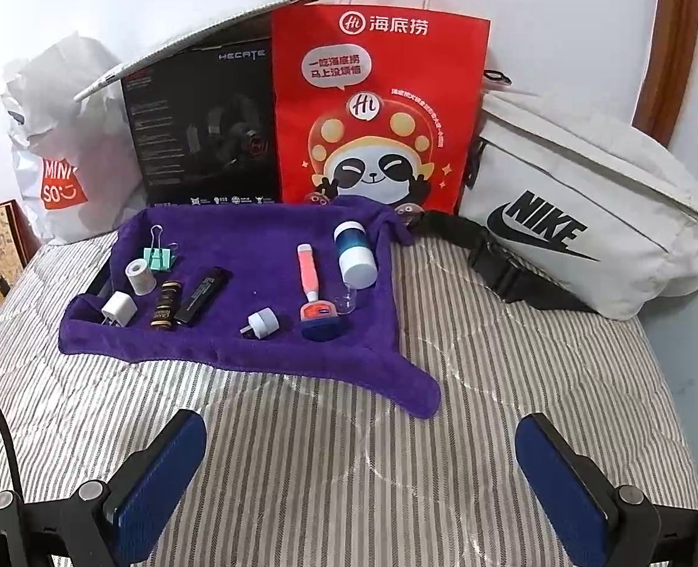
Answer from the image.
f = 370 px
1. How far from the camera would you say pixel (524,493) is? A rough figure will do. Tell me briefly.
22 centimeters, roughly.
2. Measure pixel (524,493) to pixel (497,102), straight line. A rough figure will do. Tell me briefly.
Just about 39 centimeters.
3. From where this photo was taken, how far away is pixel (497,102)? A rough figure will do. Tell me briefly.
35 centimeters.
4. Find the depth of pixel (645,390). A rough figure will do. Tell me briefly.
Maybe 28 centimeters.
5. So which is further, pixel (293,150) or pixel (573,131)? Answer in a sentence.
Pixel (293,150), it's more distant.
